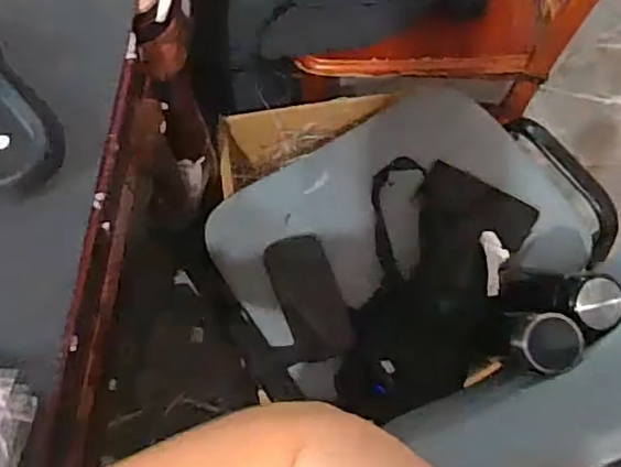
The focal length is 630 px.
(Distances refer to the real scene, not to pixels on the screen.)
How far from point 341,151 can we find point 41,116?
1.520 feet

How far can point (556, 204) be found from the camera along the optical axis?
0.877 meters

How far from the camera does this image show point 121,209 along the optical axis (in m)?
0.621

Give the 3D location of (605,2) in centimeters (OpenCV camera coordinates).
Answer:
(76.4, -59.9, 163.9)

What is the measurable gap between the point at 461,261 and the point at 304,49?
453 millimetres

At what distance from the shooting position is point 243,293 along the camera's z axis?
838 mm

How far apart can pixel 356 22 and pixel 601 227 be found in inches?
19.16

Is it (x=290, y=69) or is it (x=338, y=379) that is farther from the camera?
(x=290, y=69)

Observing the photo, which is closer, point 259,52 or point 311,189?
point 311,189

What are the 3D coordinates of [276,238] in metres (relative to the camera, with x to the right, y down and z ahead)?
(-0.046, 0.007, 0.865)

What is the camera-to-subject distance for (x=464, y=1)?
0.981m

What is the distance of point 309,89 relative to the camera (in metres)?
1.112

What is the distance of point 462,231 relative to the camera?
0.829 meters

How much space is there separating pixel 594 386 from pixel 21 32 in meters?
0.690

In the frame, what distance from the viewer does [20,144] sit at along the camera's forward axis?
57.0 centimetres

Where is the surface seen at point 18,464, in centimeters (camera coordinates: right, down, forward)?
(-21.5, 16.9, 46.4)

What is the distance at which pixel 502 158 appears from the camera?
2.992 feet

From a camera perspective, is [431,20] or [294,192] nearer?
[294,192]

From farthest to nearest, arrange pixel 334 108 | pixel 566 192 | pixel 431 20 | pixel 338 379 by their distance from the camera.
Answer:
pixel 334 108
pixel 431 20
pixel 566 192
pixel 338 379

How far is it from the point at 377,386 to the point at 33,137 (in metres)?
0.467

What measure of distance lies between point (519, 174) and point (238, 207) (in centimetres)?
40.3

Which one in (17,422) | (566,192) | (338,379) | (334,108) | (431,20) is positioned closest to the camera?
(17,422)

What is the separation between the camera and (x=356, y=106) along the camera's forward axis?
1127mm
